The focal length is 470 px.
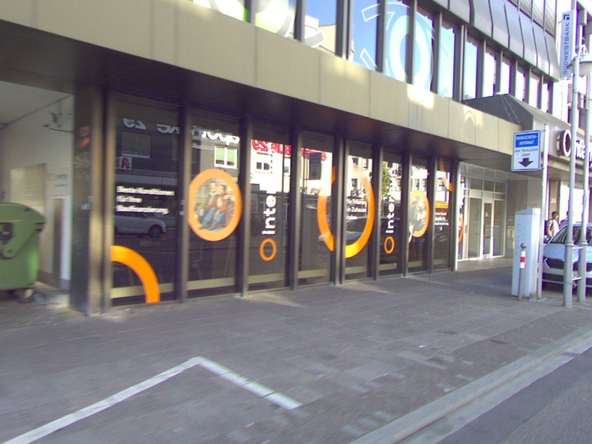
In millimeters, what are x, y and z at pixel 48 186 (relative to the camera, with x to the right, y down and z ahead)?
(-3959, -541, 7109)

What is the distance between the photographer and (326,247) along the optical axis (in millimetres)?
9947

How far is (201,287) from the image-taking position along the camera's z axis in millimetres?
8378

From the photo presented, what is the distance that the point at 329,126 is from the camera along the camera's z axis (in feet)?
29.4

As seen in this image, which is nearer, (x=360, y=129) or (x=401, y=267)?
(x=360, y=129)

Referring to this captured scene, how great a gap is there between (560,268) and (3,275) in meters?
10.5

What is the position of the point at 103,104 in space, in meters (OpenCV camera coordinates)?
(-2.58, -1.51, 6.03)

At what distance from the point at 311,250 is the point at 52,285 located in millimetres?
5328

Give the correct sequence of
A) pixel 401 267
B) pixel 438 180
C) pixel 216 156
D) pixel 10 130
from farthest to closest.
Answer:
1. pixel 438 180
2. pixel 401 267
3. pixel 216 156
4. pixel 10 130

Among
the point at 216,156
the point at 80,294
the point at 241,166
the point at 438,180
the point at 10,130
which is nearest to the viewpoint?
the point at 80,294

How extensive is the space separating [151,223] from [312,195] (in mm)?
3612

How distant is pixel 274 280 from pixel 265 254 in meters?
0.60

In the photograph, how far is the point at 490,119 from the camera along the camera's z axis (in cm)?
1106

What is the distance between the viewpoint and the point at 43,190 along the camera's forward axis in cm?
719

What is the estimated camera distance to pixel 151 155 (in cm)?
1097

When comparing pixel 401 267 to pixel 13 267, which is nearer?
pixel 13 267

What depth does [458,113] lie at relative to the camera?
9.90m

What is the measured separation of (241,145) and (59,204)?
3062 mm

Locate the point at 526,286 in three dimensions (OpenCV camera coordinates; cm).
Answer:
(433, 119, 959)

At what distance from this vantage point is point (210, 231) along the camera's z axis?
7.48 m

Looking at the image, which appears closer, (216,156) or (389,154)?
(216,156)

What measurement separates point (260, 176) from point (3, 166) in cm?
528

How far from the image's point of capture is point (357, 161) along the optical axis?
1025cm
